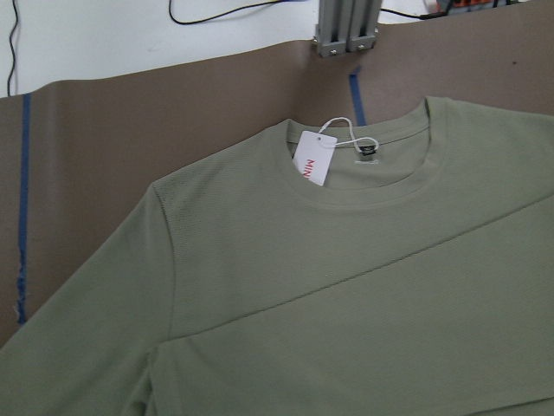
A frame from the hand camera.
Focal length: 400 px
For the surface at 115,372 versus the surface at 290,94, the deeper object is the surface at 290,94.
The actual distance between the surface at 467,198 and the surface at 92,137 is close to 16.9 in.
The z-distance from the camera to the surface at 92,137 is 18.7 in.
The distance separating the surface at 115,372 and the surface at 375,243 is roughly 11.6 in.
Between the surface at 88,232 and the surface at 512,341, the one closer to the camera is the surface at 512,341.
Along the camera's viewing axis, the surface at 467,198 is 16.6 in out.
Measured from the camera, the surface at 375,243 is 16.4 in away.
